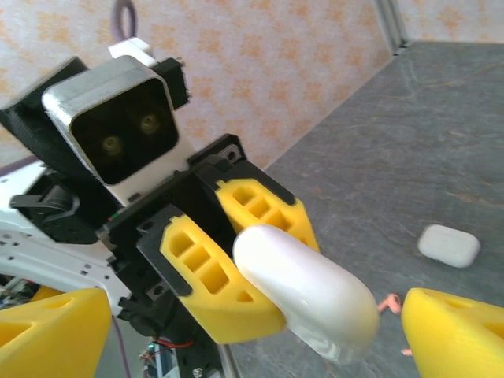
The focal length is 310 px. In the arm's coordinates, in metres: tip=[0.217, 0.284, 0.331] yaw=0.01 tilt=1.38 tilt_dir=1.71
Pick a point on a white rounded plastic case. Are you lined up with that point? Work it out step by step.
White rounded plastic case: pixel (303, 295)
Spot straight below the gripper: (300, 338)
Gap right in the picture ≈ 0.009 m
Gap up in the picture ≈ 0.007 m
Picture right, in the arm's axes = (cos(yaw), sin(yaw)) = (cos(0.01), sin(0.01)) = (1.000, 0.010)
Picture up, in the arm's axes = (-sin(yaw), cos(yaw)) = (-0.010, 1.000)
Move = gap right × picture right + gap up × picture up = 0.009 × (1.000, 0.010) + 0.007 × (-0.010, 1.000) = (0.009, 0.007) m
Goal = tip + move = (0.217, 0.284) + (0.009, 0.007) = (0.226, 0.291) m
Distance to move = √(0.009² + 0.007²) = 0.011 m
Lined up (within 0.02 m)? 0.011 < 0.02, so yes
